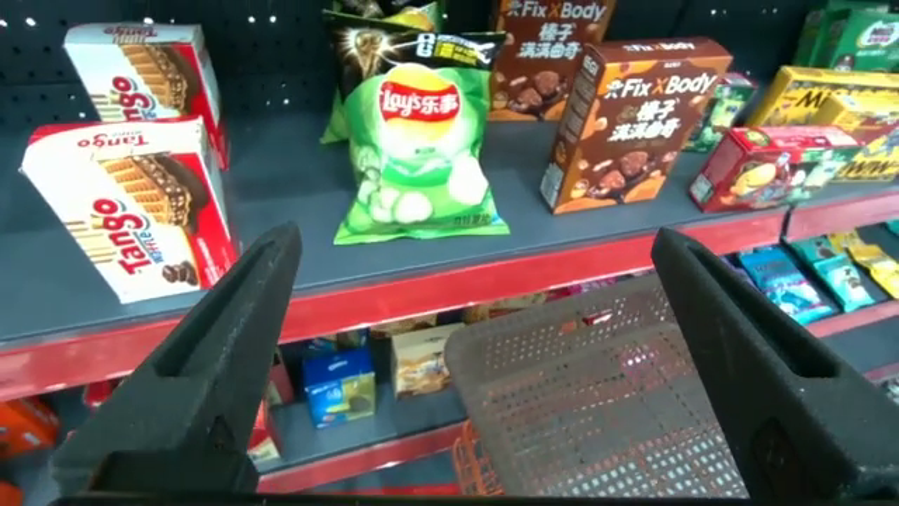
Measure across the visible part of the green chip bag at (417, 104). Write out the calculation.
Physical size ≈ 19.5 cm
Edges: (414, 30), (423, 238)
Apparent size = √((423 - 414)² + (238 - 30)²) = 208 px
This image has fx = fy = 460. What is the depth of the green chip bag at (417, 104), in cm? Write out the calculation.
Distance from the camera = focal length · physical size / apparent size = 460 · 19.5 / 208 = 43.1 cm
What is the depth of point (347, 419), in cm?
78.1
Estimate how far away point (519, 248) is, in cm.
46.7
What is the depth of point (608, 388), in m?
0.54
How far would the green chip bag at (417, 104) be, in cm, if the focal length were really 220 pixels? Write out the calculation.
Distance from the camera = focal length · physical size / apparent size = 220 · 19.5 / 208 = 20.6 cm
